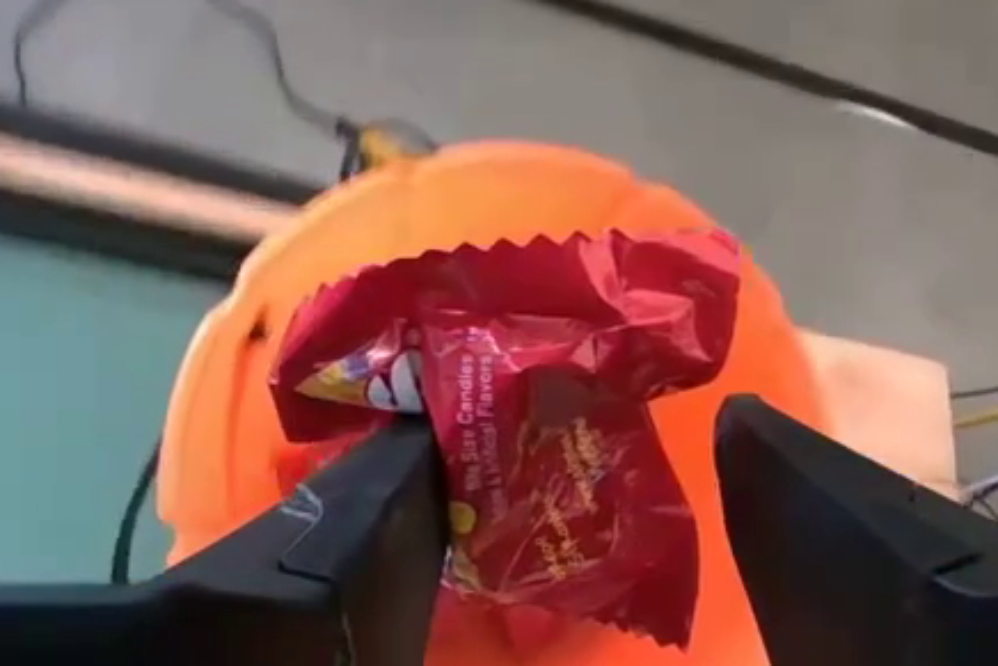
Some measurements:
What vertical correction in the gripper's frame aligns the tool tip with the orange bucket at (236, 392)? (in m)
Down 0.026 m

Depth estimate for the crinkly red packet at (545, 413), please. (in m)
0.093 m

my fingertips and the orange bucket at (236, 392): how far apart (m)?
0.110 m

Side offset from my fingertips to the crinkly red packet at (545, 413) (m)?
Left 0.009 m

